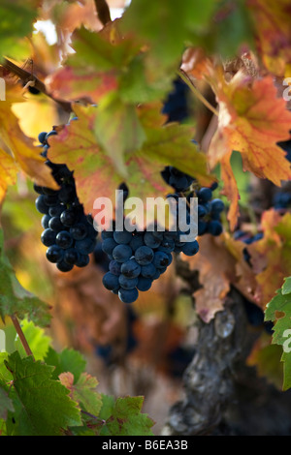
the spot at pixel (123, 231) depth estimate	0.57 meters
farther target (the bunch of grapes @ (64, 218), the orange autumn leaf @ (211, 276))	the orange autumn leaf
depth at the grape stem @ (196, 91)	0.60 meters
